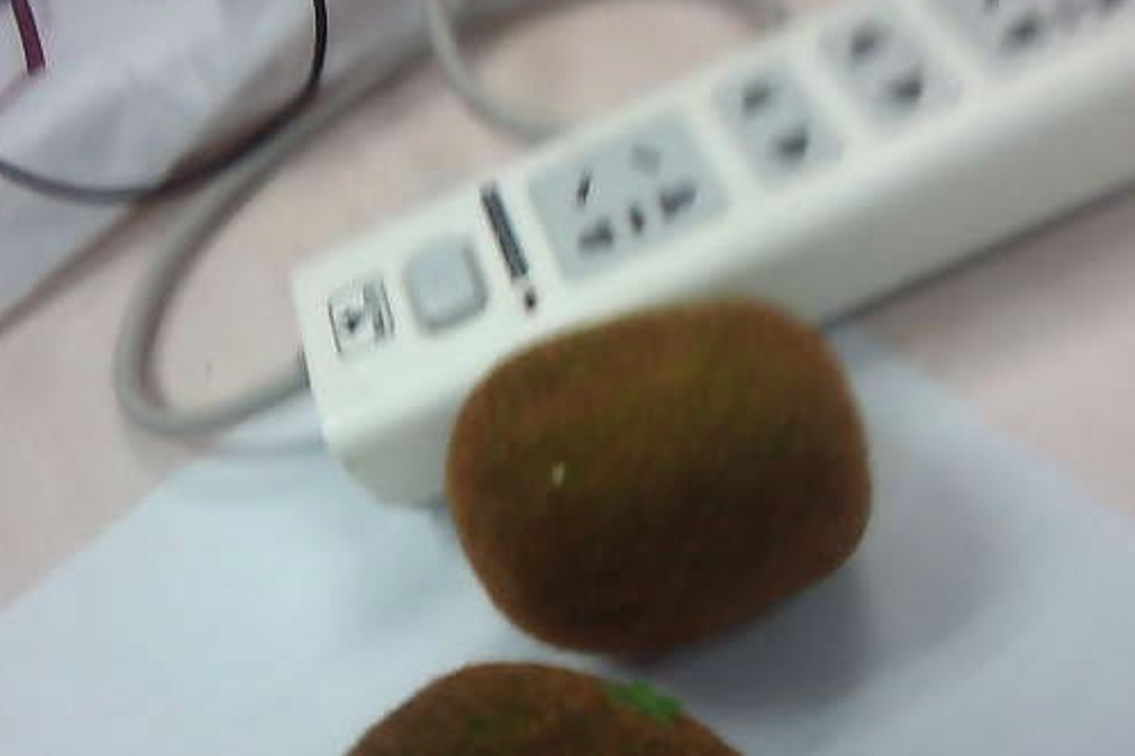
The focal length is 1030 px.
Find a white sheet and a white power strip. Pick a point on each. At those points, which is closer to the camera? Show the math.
White sheet: at (1033, 743), depth ≈ 16.5 cm
White power strip: at (913, 126), depth ≈ 18.9 cm
Comparison: 16.5 < 18.9
Closer to the camera: white sheet
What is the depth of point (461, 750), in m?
0.095
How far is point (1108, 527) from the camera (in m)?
0.177
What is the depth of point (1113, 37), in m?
0.184
